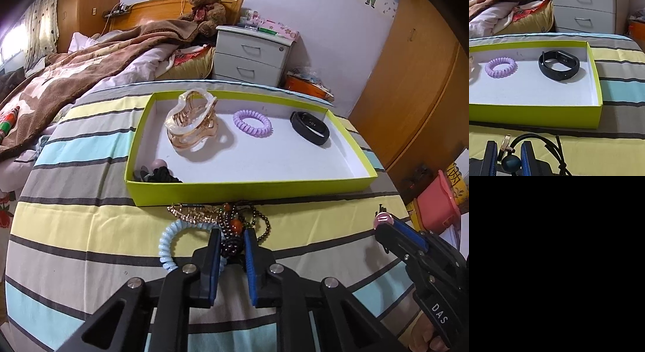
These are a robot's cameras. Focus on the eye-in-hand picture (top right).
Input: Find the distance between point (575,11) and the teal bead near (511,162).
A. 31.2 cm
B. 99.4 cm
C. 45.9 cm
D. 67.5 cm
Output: B. 99.4 cm
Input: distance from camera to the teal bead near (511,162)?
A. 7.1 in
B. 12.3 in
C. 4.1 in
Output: C. 4.1 in
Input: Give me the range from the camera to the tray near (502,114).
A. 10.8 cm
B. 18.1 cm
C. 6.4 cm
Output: B. 18.1 cm
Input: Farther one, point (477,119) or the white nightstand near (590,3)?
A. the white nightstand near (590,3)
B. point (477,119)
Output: A. the white nightstand near (590,3)
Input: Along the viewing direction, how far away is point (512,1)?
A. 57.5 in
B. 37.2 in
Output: B. 37.2 in
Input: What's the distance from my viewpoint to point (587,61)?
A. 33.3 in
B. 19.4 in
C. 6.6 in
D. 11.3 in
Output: D. 11.3 in
